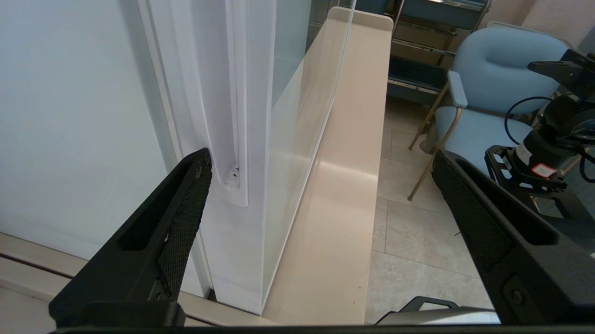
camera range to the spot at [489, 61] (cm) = 143.0
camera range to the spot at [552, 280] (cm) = 6.9
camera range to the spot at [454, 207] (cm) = 11.0
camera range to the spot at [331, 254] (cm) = 33.1
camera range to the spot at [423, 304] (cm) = 110.4
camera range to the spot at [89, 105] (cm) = 12.0
